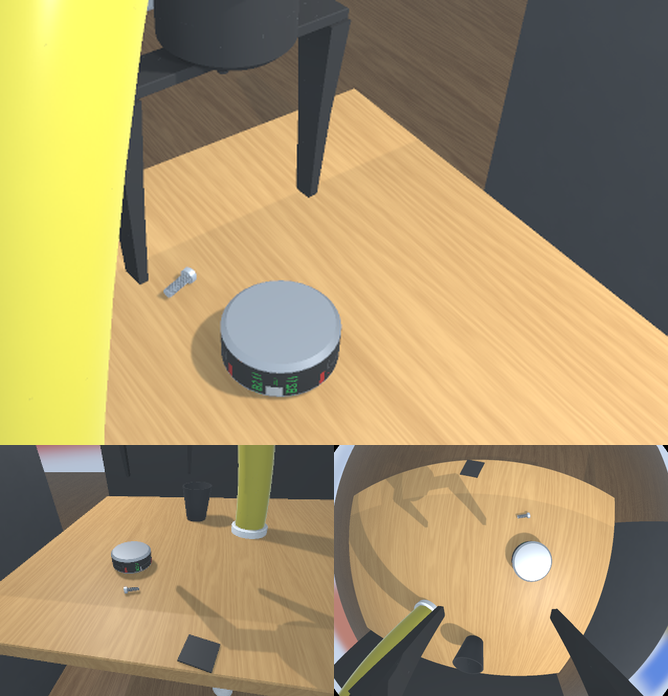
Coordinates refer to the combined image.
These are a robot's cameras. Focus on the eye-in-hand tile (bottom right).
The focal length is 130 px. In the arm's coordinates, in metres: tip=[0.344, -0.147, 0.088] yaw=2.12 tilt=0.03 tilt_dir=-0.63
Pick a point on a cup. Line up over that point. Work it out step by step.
Cup: pixel (471, 652)
Going straight down, the gripper lands at: (500, 570)
Error right in the picture ≈ -0.067 m
Error up in the picture ≈ -0.194 m
Picture right, in the arm's axes = (cos(yaw), sin(yaw)) = (cos(2.12), sin(2.12)) = (-0.522, 0.853)
Picture up, in the arm's axes = (-sin(yaw), cos(yaw)) = (-0.853, -0.522)
Move = error right × picture right + error up × picture up = -0.067 × (-0.522, 0.853) + (-0.194) × (-0.853, -0.522) = (0.200, 0.044) m
Goal = tip + move = (0.344, -0.147) + (0.200, 0.044) = (0.544, -0.103) m
Distance to move = √(0.200² + 0.044²) = 0.205 m
Lined up already (within 0.02 m)? 0.205 ≥ 0.02, so no
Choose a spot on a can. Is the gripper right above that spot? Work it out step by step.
Can: pixel (531, 561)
Going straight down, the gripper lands at: (500, 570)
Error right in the picture ≈ 0.061 m
Error up in the picture ≈ 0.029 m
Picture right, in the arm's axes = (cos(yaw), sin(yaw)) = (cos(2.12), sin(2.12)) = (-0.522, 0.853)
Picture up, in the arm's axes = (-sin(yaw), cos(yaw)) = (-0.853, -0.522)
Move = error right × picture right + error up × picture up = 0.061 × (-0.522, 0.853) + 0.029 × (-0.853, -0.522) = (-0.057, 0.037) m
Goal = tip + move = (0.344, -0.147) + (-0.057, 0.037) = (0.287, -0.110) m
Distance to move = √((-0.057)² + 0.037²) = 0.068 m
Lined up (within 0.02 m)? 0.068 ≥ 0.02, so no
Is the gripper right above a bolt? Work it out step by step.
Bolt: pixel (524, 516)
Going straight down, the gripper lands at: (500, 570)
Error right in the picture ≈ 0.047 m
Error up in the picture ≈ 0.124 m
Picture right, in the arm's axes = (cos(yaw), sin(yaw)) = (cos(2.12), sin(2.12)) = (-0.522, 0.853)
Picture up, in the arm's axes = (-sin(yaw), cos(yaw)) = (-0.853, -0.522)
Move = error right × picture right + error up × picture up = 0.047 × (-0.522, 0.853) + 0.124 × (-0.853, -0.522) = (-0.130, -0.025) m
Goal = tip + move = (0.344, -0.147) + (-0.130, -0.025) = (0.214, -0.172) m
Distance to move = √((-0.130)² + (-0.025)²) = 0.132 m
Lined up (within 0.02 m)? 0.132 ≥ 0.02, so no
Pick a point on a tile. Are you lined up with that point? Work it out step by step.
Tile: pixel (472, 468)
Going straight down, the gripper lands at: (500, 570)
Error right in the picture ≈ -0.075 m
Error up in the picture ≈ 0.247 m
Picture right, in the arm's axes = (cos(yaw), sin(yaw)) = (cos(2.12), sin(2.12)) = (-0.522, 0.853)
Picture up, in the arm's axes = (-sin(yaw), cos(yaw)) = (-0.853, -0.522)
Move = error right × picture right + error up × picture up = -0.075 × (-0.522, 0.853) + 0.247 × (-0.853, -0.522) = (-0.172, -0.193) m
Goal = tip + move = (0.344, -0.147) + (-0.172, -0.193) = (0.172, -0.340) m
Distance to move = √((-0.172)² + (-0.193)²) = 0.259 m
Lined up (within 0.02 m)? 0.259 ≥ 0.02, so no
